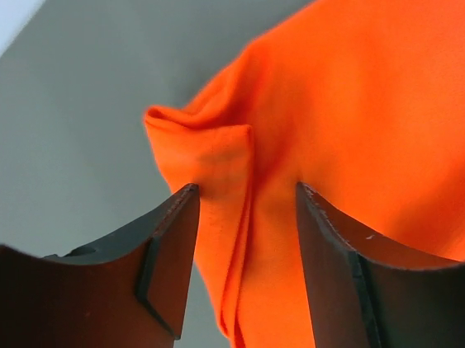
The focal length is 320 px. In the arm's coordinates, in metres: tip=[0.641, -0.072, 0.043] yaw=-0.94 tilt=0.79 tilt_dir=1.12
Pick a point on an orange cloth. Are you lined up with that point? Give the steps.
Orange cloth: at (367, 100)
Where the gripper would land if lowered vertically: (248, 191)
Gap right in the picture ≈ 0.049 m
Gap up in the picture ≈ 0.042 m
Picture right, in the arm's axes = (cos(yaw), sin(yaw)) = (cos(-0.94), sin(-0.94)) = (0.590, -0.808)
Picture up, in the arm's axes = (-sin(yaw), cos(yaw)) = (0.808, 0.590)
Move = gap right × picture right + gap up × picture up = 0.049 × (0.590, -0.808) + 0.042 × (0.808, 0.590) = (0.063, -0.015) m
New position = tip + move = (0.641, -0.072) + (0.063, -0.015) = (0.704, -0.087) m
Distance to move = √(0.063² + (-0.015)²) = 0.065 m
Lined up (within 0.02 m)? 0.065 ≥ 0.02, so no
